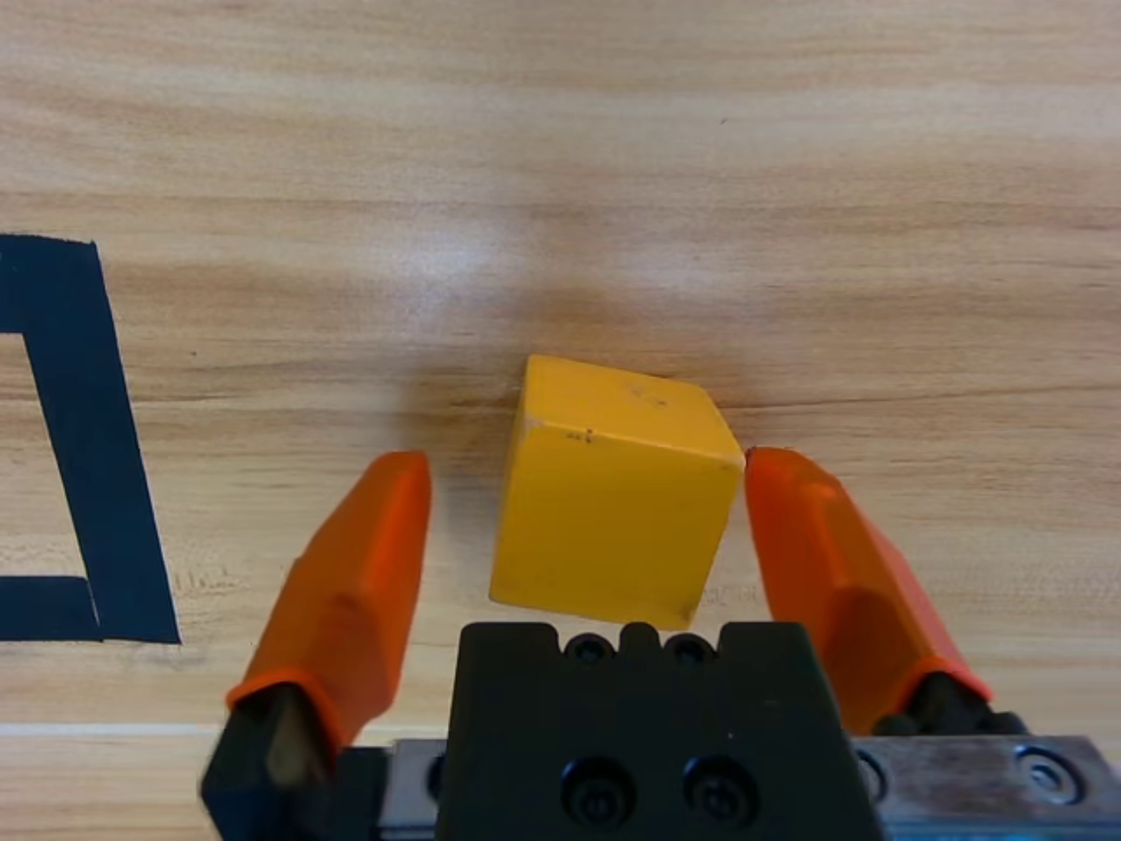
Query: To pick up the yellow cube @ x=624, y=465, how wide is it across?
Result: 4.0cm or so.
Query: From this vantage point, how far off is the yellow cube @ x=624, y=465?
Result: Its depth is about 11.8cm.
